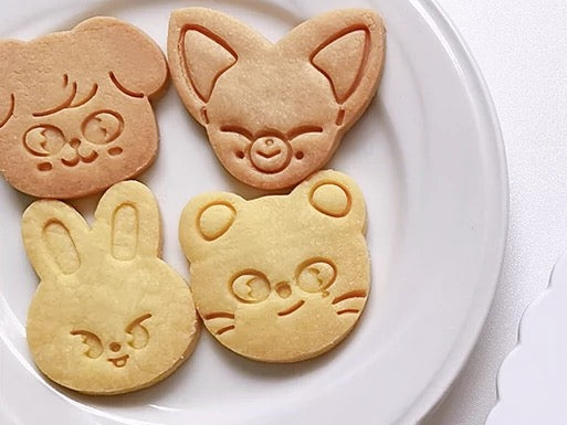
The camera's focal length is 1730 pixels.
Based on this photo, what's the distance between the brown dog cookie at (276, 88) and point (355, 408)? roughly 3.5 inches
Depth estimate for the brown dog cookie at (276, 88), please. roughly 18.2 inches
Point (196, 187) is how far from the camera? roughly 18.7 inches
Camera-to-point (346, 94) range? roughly 18.2 inches
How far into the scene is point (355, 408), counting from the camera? roughly 18.4 inches
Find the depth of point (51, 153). roughly 18.3 inches
